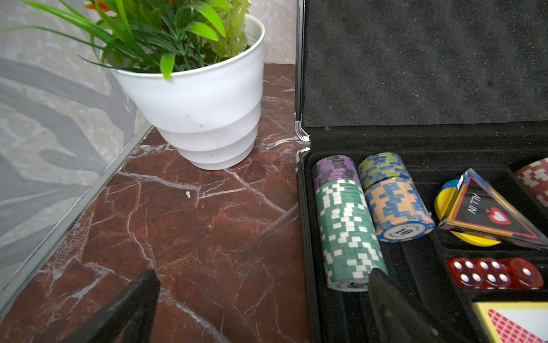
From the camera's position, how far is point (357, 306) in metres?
0.136

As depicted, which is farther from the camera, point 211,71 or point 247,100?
point 247,100

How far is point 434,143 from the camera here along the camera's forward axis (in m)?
0.182

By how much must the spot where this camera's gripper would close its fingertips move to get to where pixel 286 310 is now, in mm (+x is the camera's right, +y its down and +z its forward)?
(10, 47, 48)

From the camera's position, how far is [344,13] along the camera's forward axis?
0.157 m

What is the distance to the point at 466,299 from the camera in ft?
0.403

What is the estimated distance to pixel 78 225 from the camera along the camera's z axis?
0.616 feet

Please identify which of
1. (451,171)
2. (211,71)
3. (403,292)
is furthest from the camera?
(451,171)

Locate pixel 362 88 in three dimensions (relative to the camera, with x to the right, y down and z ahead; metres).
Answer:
(0.085, -0.073, 0.181)

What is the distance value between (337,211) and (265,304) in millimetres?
86

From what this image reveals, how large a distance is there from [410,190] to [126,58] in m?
0.222

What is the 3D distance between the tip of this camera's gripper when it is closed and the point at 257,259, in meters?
0.074

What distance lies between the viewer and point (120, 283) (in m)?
0.157

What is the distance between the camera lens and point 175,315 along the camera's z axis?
5.65 inches

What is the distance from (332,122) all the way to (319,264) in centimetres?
12.6

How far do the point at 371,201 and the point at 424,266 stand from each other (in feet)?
0.191

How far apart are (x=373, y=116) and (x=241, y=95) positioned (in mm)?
131

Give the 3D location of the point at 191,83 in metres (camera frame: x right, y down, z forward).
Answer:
(-0.052, -0.053, 0.124)

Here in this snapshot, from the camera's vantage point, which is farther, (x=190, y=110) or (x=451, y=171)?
(x=451, y=171)

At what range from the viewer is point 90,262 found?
16.7 centimetres

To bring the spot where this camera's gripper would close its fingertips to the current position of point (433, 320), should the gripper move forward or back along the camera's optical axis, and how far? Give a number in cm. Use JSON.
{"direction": "back", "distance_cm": 3.9}

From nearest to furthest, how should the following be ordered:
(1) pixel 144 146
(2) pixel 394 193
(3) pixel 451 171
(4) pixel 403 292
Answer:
(4) pixel 403 292
(2) pixel 394 193
(3) pixel 451 171
(1) pixel 144 146

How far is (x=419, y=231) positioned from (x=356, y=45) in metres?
0.151

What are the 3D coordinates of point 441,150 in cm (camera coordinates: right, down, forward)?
(15.6, -1.8, 17.7)

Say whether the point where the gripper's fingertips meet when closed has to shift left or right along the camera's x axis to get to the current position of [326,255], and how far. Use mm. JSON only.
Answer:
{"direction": "right", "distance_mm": 37}

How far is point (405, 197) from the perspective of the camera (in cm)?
14.1

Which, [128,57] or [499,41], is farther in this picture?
[499,41]
